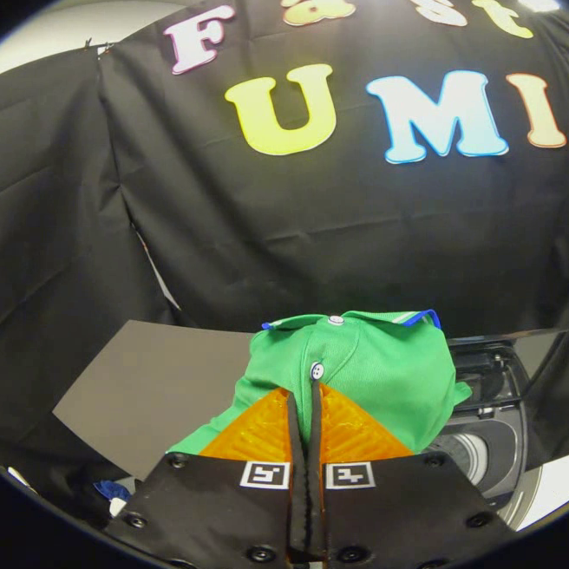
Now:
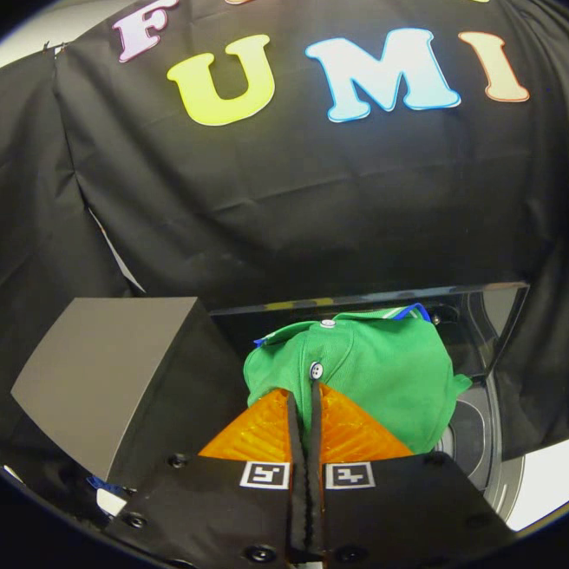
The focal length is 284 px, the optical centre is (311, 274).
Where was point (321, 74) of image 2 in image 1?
[381, 112]
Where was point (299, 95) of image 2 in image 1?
[359, 132]
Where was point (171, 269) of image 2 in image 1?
[213, 292]
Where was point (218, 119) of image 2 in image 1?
[277, 148]
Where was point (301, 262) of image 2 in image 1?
[346, 295]
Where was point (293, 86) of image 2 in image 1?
[353, 122]
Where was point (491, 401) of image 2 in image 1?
[522, 421]
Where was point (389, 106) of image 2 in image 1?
[443, 151]
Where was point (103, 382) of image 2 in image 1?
[185, 416]
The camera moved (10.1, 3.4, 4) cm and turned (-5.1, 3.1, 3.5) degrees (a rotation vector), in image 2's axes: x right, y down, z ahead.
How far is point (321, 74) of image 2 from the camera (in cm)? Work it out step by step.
Same point in image 1: (381, 112)
Lens distortion: too large to triangulate
Estimated depth ≈ 57.1 cm
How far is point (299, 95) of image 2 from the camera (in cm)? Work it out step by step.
Same point in image 1: (359, 132)
Lens distortion: too large to triangulate
Estimated depth ≈ 62.1 cm
